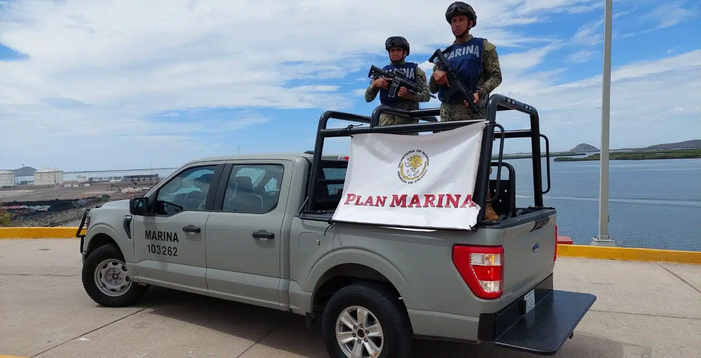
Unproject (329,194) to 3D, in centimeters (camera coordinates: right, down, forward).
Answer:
(-18, 13, 427)

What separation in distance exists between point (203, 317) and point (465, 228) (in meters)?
3.31

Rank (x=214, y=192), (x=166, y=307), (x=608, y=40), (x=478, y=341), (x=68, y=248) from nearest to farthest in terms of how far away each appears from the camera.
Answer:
(x=478, y=341) → (x=214, y=192) → (x=166, y=307) → (x=608, y=40) → (x=68, y=248)

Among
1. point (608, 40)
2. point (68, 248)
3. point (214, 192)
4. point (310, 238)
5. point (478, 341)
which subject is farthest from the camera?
point (68, 248)

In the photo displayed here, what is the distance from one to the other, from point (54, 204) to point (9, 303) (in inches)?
367

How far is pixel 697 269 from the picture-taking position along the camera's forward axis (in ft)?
22.2

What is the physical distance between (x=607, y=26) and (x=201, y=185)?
696cm

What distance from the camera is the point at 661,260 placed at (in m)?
7.23

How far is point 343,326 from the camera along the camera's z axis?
3539 mm

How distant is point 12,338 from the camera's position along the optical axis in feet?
14.9

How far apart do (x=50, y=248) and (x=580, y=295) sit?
383 inches

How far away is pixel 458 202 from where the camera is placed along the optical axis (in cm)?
308

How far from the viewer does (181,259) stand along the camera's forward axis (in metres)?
4.61

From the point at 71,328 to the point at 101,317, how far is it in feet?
1.16

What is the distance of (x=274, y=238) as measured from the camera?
3.93m

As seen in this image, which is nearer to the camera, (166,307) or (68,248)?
(166,307)

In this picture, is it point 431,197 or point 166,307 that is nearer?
point 431,197

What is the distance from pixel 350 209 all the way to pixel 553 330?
1605 mm

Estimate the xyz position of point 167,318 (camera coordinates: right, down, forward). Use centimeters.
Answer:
(-190, 145, 503)

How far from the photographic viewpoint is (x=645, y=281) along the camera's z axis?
6.20m

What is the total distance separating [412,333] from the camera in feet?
10.8

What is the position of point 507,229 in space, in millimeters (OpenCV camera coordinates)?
(979, 316, 3021)
